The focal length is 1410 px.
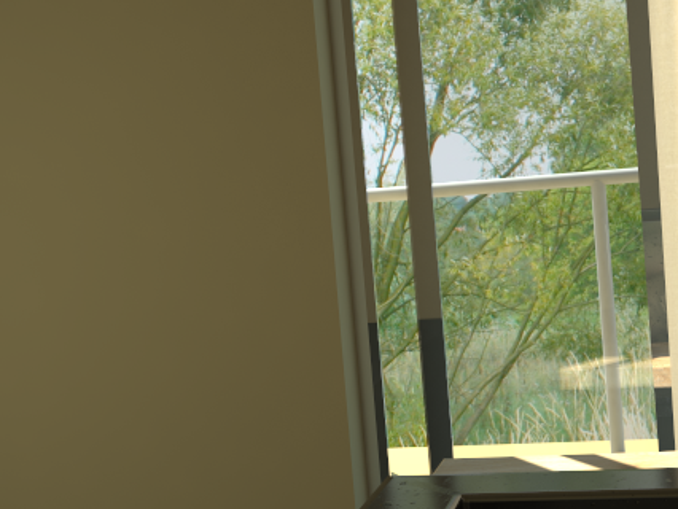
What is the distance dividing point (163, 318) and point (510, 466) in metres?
1.16

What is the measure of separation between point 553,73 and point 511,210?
0.37 metres

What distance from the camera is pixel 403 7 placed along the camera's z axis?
3.76m

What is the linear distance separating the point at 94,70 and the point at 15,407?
0.96m

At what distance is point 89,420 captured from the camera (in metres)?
3.88

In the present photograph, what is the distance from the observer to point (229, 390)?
3.78 meters

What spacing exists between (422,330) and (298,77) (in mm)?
758

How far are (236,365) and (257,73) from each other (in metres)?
0.77

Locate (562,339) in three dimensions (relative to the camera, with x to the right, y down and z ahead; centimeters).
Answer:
(59, 22, 373)

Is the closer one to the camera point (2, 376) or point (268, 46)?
point (268, 46)

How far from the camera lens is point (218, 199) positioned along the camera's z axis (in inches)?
147

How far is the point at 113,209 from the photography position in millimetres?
3813

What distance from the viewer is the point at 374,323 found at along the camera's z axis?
3834 mm

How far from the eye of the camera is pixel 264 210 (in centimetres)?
371

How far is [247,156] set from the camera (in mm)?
3713

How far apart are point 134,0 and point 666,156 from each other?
1.45 metres

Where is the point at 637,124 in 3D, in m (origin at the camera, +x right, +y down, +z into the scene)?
(0.77, -0.33, 3.63)

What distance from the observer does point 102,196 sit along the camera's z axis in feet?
12.5

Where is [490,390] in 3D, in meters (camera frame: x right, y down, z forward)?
(0.41, 0.36, 3.78)
